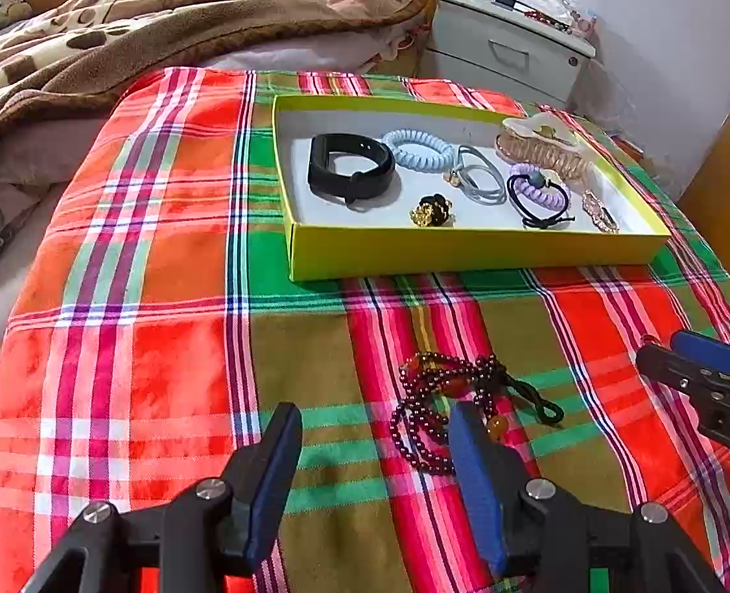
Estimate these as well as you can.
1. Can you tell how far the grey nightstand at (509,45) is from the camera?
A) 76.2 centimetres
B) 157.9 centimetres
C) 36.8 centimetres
A) 76.2 centimetres
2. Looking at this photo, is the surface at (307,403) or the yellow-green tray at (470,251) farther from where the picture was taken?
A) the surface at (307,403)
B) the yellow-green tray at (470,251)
B) the yellow-green tray at (470,251)
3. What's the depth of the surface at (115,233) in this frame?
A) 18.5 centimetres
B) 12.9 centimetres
A) 18.5 centimetres
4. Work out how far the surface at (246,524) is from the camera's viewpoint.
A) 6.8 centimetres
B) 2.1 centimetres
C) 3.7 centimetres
A) 6.8 centimetres
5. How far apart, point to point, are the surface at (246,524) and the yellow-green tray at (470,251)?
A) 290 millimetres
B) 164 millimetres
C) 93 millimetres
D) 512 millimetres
B) 164 millimetres
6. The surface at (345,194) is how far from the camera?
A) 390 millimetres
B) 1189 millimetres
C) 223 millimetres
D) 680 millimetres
C) 223 millimetres
